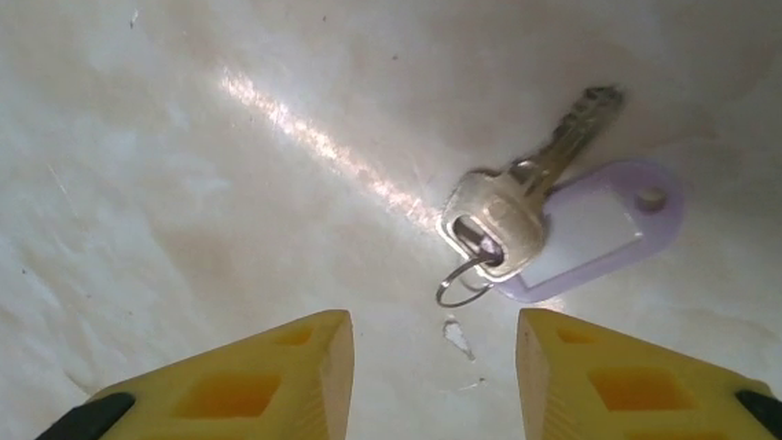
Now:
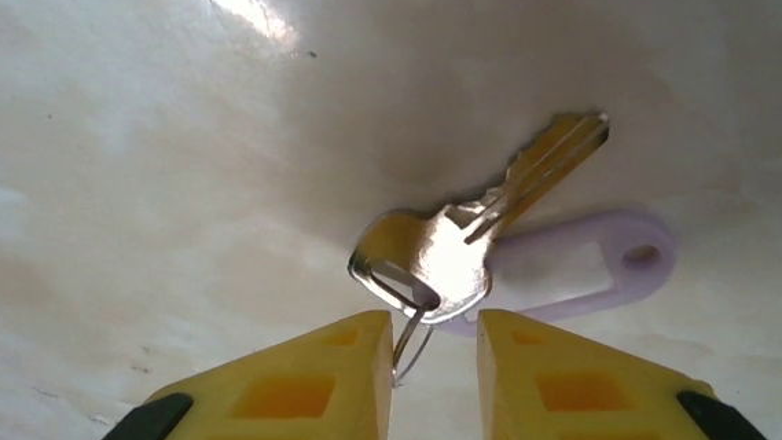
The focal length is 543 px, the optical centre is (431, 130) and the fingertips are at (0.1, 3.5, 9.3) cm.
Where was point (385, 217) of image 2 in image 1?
[467, 177]
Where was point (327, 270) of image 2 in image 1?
[417, 234]
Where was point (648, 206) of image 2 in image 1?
[647, 155]
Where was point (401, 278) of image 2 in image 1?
[476, 233]
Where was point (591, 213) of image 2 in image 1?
[606, 164]
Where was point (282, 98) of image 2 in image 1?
[377, 92]
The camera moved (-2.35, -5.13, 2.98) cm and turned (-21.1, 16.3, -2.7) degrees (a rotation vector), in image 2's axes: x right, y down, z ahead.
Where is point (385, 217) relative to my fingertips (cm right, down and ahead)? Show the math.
Match in image 1: (467, 177)
Lens distortion: small
With the camera's turn undone = (467, 177) rotated by (21.1, -16.3, 2.7) degrees = (310, -32)
Disparity in y = -32 - 217 = -249 px
Pixels from centre = -32 - 130 = -162 px
Depth = (focal length × move down - pixels from centre × move ahead) / disparity = (543 × (-5.13) - (-162) × 2.98) / (-249) = (-2785.59 - (-482.76)) / (-249) = -2302.83 / (-249) = 9.2 cm
Right of the camera = (x - centre x) × depth / focal length = (385 - 431) × 9.2 / 543 = -0.8 cm
Down from the camera = (y - centre y) × depth / focal length = (217 - 130) × 9.2 / 543 = 1.5 cm
From the fingertips = (right, down, depth) - fingertips = (-0.8, 1.5, 9.2) - (0.1, 3.5, 9.3) = (-0.9, -2.0, -0.1) cm
Would the fingertips close on that exact spot? no
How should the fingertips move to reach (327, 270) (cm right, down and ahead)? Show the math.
Match in image 1: (417, 234)
Lens distortion: small
With the camera's turn undone = (417, 234) rotated by (21.1, -16.3, 2.7) degrees = (255, 26)
Disparity in y = 26 - 270 = -244 px
Pixels from centre = 26 - 130 = -104 px
Depth = (focal length × move down - pixels from centre × move ahead) / disparity = (543 × (-5.13) - (-104) × 2.98) / (-244) = (-2785.59 - (-309.92)) / (-244) = -2475.67 / (-244) = 10.1 cm
Right of the camera = (x - centre x) × depth / focal length = (327 - 431) × 10.1 / 543 = -1.9 cm
Down from the camera = (y - centre y) × depth / focal length = (270 - 130) × 10.1 / 543 = 2.6 cm
From the fingertips = (right, down, depth) - fingertips = (-1.9, 2.6, 10.1) - (0.1, 3.5, 9.3) = (-2.0, -0.9, 0.8) cm
Would the fingertips close on that exact spot? maybe
